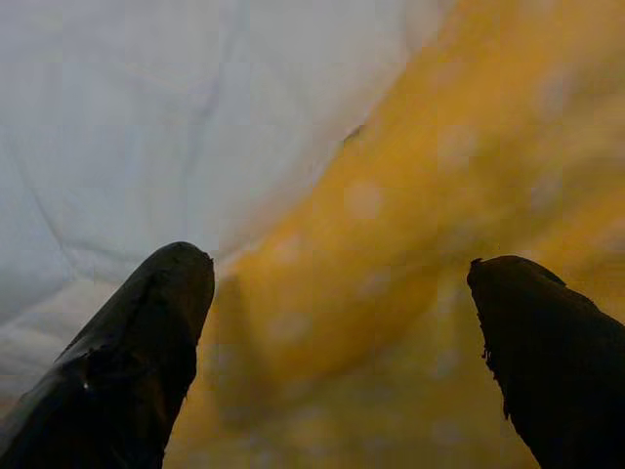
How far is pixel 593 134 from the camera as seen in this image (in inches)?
4.40

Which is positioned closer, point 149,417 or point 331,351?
point 149,417

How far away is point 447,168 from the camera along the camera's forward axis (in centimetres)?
11.7

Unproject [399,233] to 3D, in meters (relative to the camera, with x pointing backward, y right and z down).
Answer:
(-0.122, 0.026, 0.001)

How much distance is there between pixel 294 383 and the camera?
0.14 meters

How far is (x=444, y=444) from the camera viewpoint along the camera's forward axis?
0.14 meters

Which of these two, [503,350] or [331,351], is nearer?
[503,350]

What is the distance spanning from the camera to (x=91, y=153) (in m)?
0.15

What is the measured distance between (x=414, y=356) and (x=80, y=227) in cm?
12.4

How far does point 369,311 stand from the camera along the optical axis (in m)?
0.13

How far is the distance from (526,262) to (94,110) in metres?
0.15

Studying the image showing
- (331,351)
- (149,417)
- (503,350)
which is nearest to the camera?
(149,417)

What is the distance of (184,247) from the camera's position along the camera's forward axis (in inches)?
3.84

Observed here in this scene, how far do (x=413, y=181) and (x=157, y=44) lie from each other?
0.386 ft

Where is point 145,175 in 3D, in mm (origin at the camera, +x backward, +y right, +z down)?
(-145, -62, -20)

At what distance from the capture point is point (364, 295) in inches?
4.98

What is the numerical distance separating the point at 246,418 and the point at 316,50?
14.3cm

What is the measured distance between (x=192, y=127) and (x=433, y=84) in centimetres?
8.7

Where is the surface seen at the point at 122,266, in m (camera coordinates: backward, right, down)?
(-0.140, -0.067, 0.012)

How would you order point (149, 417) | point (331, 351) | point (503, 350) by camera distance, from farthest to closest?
point (331, 351), point (503, 350), point (149, 417)

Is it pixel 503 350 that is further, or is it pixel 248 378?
pixel 248 378

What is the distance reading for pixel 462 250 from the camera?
0.12m
